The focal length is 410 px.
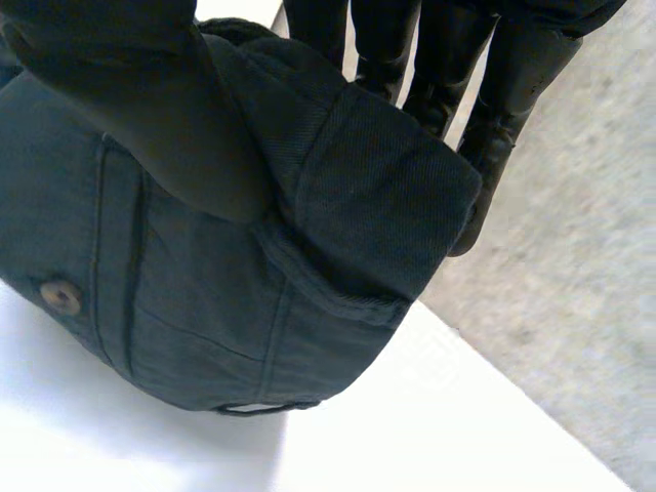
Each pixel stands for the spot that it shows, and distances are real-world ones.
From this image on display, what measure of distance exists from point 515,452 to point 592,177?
38.3cm

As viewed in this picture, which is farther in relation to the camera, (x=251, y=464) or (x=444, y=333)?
(x=444, y=333)

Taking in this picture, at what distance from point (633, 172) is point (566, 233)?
0.369 feet

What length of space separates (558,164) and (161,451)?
0.608 metres

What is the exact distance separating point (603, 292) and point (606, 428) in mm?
192

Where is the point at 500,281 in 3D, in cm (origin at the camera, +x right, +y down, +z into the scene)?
(27.9, 6.1, 63.8)

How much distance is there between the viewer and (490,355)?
650 mm

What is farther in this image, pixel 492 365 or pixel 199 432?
pixel 492 365

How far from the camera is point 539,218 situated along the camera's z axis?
60.4 cm

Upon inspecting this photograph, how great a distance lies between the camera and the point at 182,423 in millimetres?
279

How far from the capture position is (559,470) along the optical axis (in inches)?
19.21

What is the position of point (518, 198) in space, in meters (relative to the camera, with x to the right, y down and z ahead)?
(0.299, -0.068, 0.621)

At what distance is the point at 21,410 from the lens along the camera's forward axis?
0.233 m

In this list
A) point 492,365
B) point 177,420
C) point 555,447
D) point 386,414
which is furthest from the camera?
point 492,365

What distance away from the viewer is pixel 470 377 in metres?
0.574

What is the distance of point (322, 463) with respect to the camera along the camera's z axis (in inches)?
12.54

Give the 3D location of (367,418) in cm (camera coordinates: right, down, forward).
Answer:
(4.2, 17.1, 39.1)

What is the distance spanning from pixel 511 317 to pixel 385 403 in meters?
0.312

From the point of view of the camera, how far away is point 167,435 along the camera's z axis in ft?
0.877

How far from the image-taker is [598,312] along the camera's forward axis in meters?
0.564

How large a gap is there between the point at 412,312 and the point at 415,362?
13.6 cm

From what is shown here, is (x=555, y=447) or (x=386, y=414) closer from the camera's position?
(x=386, y=414)

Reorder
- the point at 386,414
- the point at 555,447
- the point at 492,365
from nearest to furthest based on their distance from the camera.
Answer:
the point at 386,414
the point at 555,447
the point at 492,365
